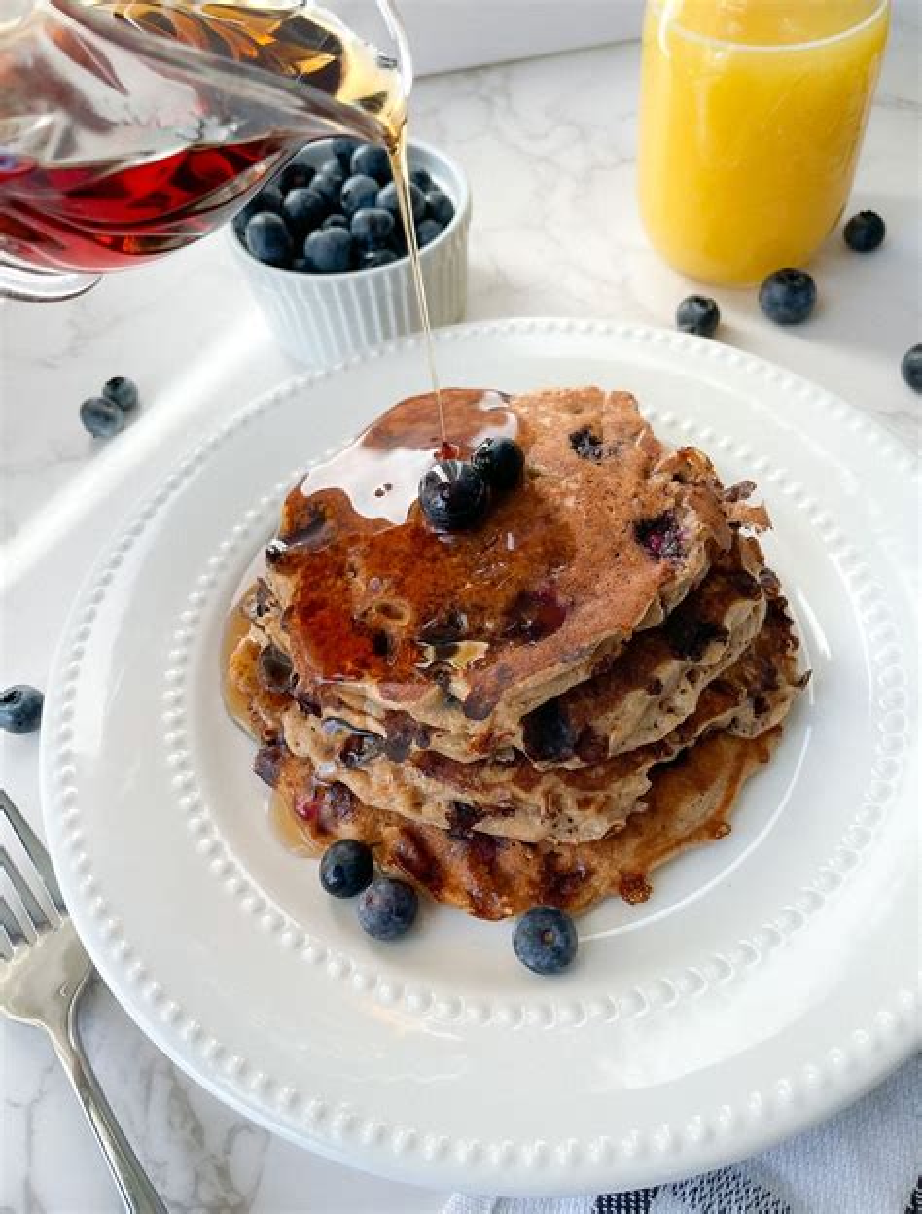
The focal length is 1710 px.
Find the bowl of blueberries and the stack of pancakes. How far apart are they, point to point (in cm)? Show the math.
Bowl of blueberries: pixel (353, 248), depth ≈ 56.5 cm
Stack of pancakes: pixel (518, 656), depth ≈ 42.6 cm
Gap across the image ≈ 14.0 cm
Depth gap = 56.5 - 42.6 = 13.9 cm
Total distance = √(gap across the image² + depth gap²) = √(14.0² + 13.9²) = 19.7 cm
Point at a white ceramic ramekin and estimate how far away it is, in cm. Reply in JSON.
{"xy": [366, 292], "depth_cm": 56.2}
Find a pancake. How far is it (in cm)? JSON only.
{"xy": [516, 777], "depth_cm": 43.9}
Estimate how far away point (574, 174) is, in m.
0.673
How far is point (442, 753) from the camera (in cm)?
43.7
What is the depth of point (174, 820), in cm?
45.6
